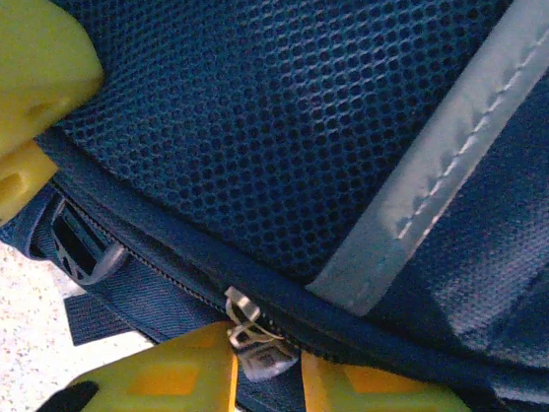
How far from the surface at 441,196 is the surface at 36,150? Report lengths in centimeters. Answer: 7.2 cm
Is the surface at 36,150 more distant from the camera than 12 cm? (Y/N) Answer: N
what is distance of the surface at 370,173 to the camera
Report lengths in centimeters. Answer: 6.5 cm
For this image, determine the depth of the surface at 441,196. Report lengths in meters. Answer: 0.063 m
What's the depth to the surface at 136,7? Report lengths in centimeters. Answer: 7.1 cm
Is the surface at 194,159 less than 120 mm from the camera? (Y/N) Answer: Y
